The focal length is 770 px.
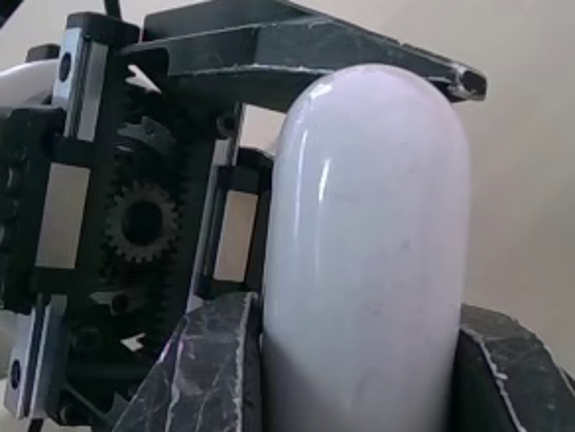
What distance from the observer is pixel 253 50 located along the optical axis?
0.119m

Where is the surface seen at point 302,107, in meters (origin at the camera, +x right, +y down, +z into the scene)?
(0.002, -0.012, 0.083)

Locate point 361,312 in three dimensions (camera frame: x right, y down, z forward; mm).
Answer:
(7, 9, 75)

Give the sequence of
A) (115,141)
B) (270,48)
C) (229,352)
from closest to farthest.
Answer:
(229,352) < (270,48) < (115,141)

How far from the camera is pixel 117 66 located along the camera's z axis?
0.464 ft

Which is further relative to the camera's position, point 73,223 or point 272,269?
point 73,223

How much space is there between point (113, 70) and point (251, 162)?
0.035 metres

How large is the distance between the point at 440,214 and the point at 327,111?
16 millimetres

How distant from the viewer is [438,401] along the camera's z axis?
0.077 metres

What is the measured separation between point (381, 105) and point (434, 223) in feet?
0.044

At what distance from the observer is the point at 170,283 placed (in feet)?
0.512

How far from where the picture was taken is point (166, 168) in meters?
0.154

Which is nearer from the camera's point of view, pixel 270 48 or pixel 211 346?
pixel 211 346

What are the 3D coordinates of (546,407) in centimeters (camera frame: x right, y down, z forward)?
(2.3, 1.7, 6.9)

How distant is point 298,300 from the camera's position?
7.8cm

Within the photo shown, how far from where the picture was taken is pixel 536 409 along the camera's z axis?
68 mm

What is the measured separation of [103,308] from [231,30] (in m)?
0.061

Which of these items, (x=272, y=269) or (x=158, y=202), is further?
(x=158, y=202)

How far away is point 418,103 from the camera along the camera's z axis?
0.267ft

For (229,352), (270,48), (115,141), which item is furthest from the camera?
(115,141)

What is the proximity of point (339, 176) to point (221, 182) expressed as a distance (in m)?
0.080

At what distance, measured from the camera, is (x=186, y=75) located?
13.3cm

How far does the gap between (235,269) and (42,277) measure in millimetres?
39
